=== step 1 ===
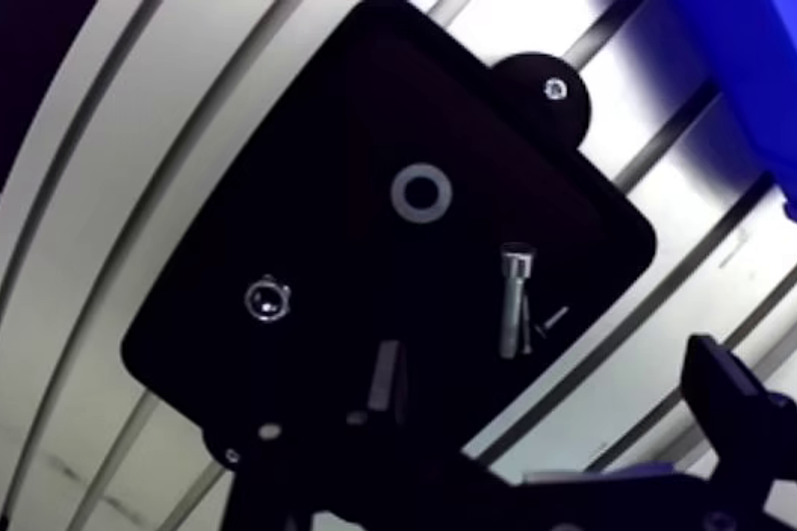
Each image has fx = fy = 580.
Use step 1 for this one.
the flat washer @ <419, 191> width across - 2.4cm.
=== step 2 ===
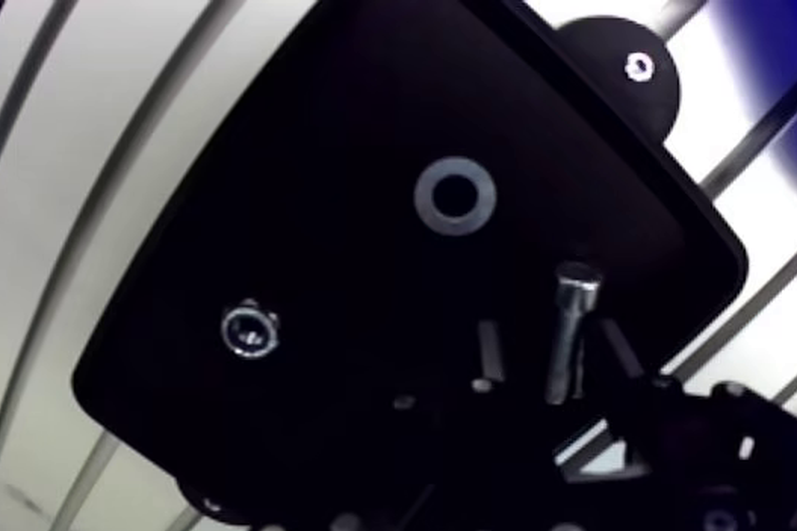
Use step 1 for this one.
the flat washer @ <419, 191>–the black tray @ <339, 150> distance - 3.5cm.
